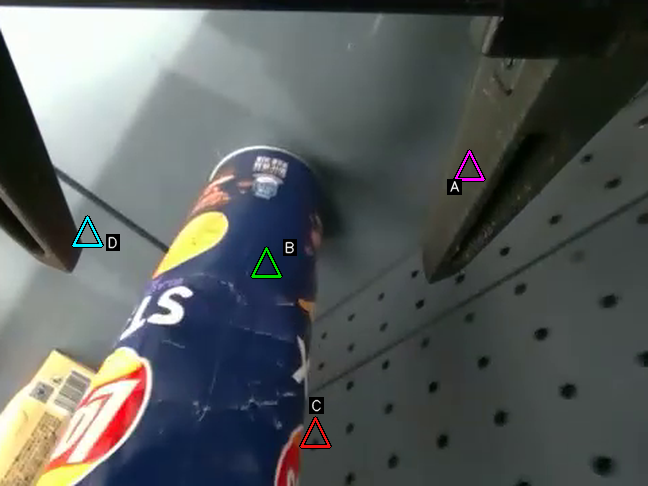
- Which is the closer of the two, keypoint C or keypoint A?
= keypoint A
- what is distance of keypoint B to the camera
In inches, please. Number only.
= 6.0
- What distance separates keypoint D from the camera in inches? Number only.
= 9.4
